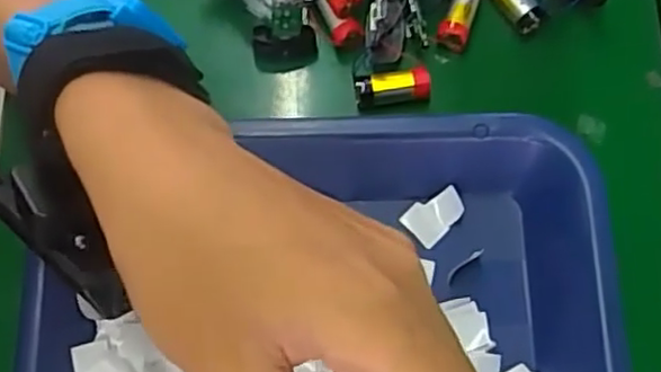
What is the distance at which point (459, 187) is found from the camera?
0.34 metres

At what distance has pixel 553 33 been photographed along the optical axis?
0.38 meters

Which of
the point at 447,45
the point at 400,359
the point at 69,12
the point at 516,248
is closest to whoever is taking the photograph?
the point at 400,359

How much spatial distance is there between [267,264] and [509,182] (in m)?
0.19

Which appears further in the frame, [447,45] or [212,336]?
[447,45]

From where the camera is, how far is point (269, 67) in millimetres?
379

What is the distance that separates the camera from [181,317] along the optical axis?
0.610 ft

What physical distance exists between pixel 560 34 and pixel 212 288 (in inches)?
10.51

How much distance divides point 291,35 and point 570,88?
5.91 inches

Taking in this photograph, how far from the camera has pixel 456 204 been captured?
340 mm

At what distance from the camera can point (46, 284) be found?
1.015 feet

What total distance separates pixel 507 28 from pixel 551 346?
6.53 inches

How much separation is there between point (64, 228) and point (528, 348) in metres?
0.20

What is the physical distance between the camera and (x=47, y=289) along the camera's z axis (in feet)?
1.01

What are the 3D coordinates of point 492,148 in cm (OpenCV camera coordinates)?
(7.4, -1.7, 32.8)

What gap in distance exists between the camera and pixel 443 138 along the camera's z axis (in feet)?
1.08

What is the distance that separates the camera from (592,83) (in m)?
0.38

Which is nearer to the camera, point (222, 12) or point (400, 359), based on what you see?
point (400, 359)

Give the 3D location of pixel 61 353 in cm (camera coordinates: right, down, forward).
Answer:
(-11.6, 7.2, 30.9)

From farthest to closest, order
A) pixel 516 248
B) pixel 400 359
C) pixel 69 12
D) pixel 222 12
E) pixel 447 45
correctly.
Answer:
1. pixel 222 12
2. pixel 447 45
3. pixel 516 248
4. pixel 69 12
5. pixel 400 359

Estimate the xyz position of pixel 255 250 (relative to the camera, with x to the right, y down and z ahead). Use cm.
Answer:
(-1.9, 1.6, 18.0)

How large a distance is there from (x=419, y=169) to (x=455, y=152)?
0.02 meters

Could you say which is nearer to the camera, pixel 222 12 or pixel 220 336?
pixel 220 336
